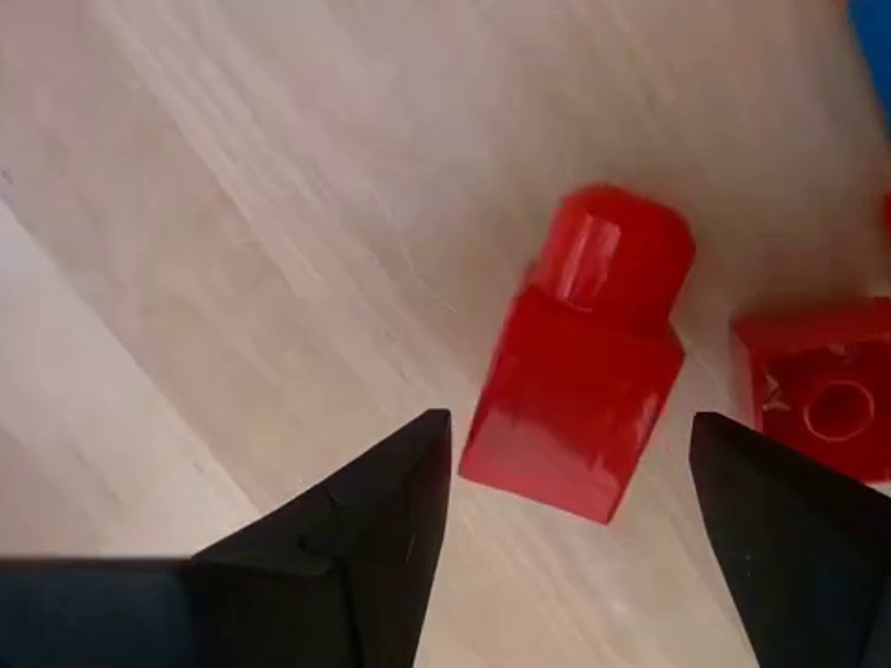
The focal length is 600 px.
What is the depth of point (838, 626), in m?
0.068
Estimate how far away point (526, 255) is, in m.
0.132
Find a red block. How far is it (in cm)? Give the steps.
Pixel: (589, 351)
Edge pixels: (537, 499), (645, 199)
Apparent size = √((645 - 537)² + (499 - 199)²) = 319 px
Real size ≈ 6.0 cm
Distance from the camera = focal length × real size / apparent size = 600 × 6.0 / 319 = 11.3 cm
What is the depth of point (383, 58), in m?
0.120
